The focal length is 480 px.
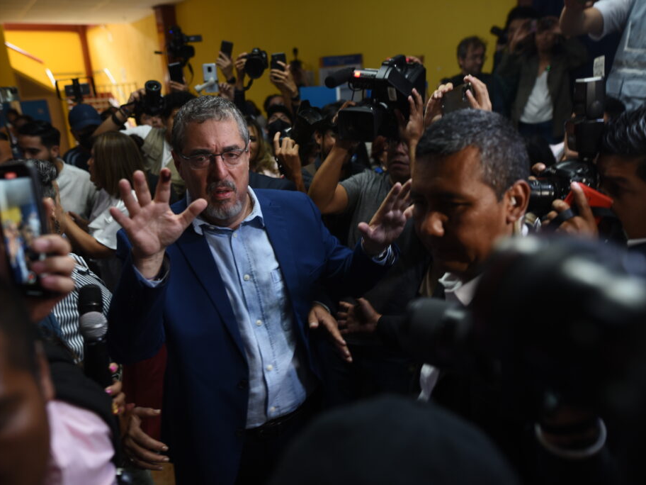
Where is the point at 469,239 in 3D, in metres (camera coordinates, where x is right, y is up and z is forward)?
(0.30, 0.01, 0.99)

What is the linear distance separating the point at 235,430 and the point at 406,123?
1310 millimetres

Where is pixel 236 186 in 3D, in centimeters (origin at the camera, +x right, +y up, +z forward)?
(-26, 17, 146)

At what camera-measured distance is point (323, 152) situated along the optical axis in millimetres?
2861

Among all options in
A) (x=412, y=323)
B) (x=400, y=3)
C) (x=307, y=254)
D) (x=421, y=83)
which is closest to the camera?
(x=412, y=323)

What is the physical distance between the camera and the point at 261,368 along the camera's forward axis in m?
1.41

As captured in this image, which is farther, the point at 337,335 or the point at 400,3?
the point at 400,3

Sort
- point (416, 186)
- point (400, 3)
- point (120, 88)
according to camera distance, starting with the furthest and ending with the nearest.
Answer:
point (120, 88)
point (400, 3)
point (416, 186)

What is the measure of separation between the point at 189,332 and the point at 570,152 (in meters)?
1.71

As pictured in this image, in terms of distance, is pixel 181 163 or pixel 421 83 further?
pixel 421 83

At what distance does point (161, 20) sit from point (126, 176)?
8.89m

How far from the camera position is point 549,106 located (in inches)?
142

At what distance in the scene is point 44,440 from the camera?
1.86ft

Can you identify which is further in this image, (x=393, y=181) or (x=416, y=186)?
(x=393, y=181)

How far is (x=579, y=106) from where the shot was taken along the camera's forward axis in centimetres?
161

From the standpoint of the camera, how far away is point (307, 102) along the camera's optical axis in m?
2.73

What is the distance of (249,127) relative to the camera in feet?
10.1

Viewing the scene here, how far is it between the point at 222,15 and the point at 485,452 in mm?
10086

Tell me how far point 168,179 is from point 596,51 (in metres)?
3.62

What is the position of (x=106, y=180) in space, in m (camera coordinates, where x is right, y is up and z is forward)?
(-1.33, 0.38, 2.93)

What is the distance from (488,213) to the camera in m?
0.99

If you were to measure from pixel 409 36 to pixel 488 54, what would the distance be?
121cm

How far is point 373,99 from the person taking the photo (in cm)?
194
